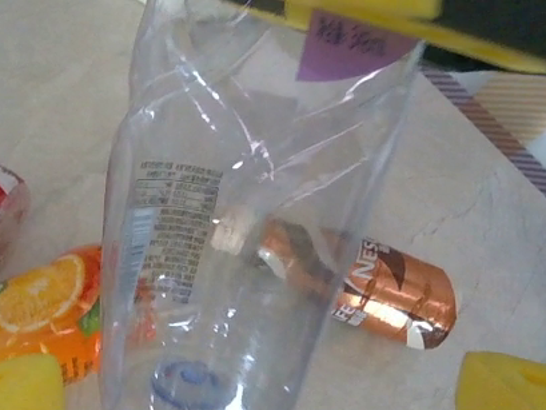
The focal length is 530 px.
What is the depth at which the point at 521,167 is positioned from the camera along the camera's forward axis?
0.655 m

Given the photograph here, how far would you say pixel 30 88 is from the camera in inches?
13.96

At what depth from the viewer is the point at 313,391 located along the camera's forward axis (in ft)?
1.097

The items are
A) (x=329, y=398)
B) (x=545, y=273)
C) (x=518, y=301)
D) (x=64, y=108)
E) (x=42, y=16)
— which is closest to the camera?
(x=329, y=398)

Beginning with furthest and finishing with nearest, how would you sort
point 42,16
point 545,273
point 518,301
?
point 545,273 > point 518,301 > point 42,16

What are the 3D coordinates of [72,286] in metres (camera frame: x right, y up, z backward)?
(-0.093, -0.038, -0.241)

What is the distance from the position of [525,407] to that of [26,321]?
208 millimetres

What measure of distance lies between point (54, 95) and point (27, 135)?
0.135ft

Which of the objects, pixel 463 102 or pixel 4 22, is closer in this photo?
pixel 4 22

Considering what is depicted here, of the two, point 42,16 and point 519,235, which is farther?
point 519,235

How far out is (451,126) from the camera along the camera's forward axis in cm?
56.7

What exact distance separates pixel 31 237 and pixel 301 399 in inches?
7.48

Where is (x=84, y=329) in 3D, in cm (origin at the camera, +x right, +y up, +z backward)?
(-8.5, -5.6, -23.6)

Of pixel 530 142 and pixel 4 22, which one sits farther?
pixel 530 142

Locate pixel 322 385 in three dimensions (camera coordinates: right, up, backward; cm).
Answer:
(3.1, -11.5, -33.9)

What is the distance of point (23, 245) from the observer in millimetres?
300

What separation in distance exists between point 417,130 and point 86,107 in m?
0.325

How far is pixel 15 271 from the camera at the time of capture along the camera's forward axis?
0.290 m

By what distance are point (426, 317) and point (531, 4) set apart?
281 millimetres

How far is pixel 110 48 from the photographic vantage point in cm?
40.6

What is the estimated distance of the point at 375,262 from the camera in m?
0.334

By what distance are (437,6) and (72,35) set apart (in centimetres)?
38.4

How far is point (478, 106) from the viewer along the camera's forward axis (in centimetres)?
65.2
